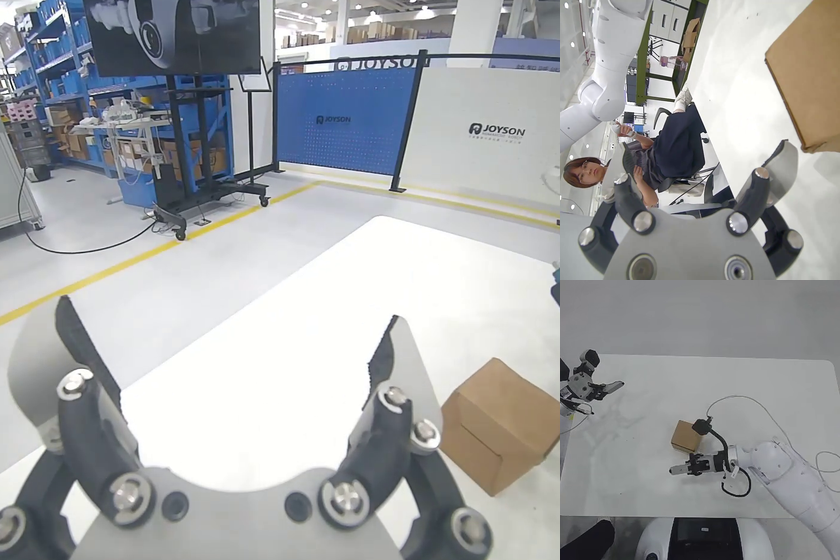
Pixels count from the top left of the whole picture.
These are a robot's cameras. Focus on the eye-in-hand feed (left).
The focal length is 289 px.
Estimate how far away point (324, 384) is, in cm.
36.5
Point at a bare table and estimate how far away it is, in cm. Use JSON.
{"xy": [414, 270], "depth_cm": 57.8}
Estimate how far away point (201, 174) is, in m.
2.787
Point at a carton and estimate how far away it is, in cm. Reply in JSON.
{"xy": [504, 423], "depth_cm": 23.5}
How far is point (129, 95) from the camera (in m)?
3.096
